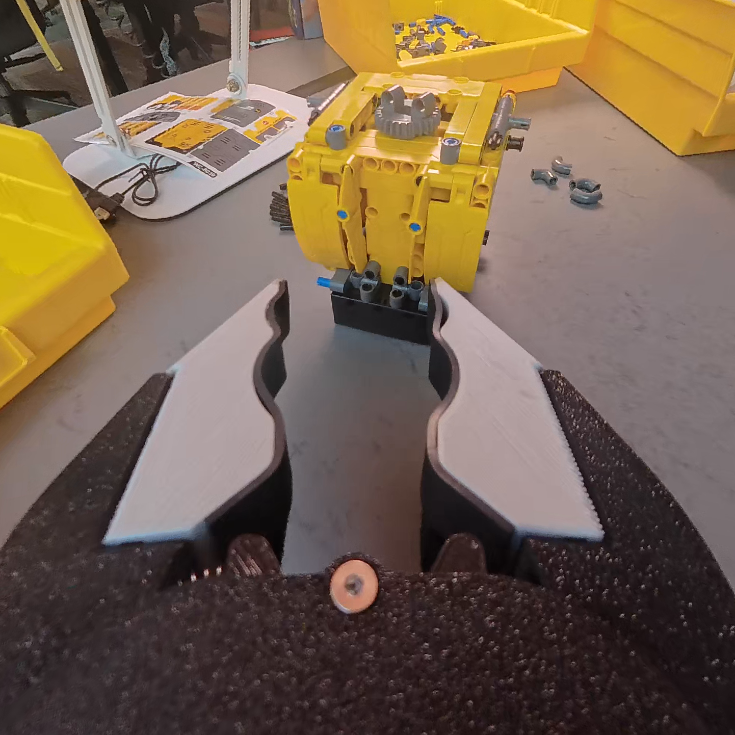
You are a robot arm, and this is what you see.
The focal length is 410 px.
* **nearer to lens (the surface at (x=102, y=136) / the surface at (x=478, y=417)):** surface at (x=478, y=417)
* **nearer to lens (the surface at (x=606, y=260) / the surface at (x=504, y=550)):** surface at (x=504, y=550)
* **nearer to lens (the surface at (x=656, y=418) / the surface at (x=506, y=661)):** surface at (x=506, y=661)
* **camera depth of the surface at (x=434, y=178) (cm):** 15.5
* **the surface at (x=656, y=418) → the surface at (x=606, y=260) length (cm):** 11.4
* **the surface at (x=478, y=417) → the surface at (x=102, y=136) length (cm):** 46.7
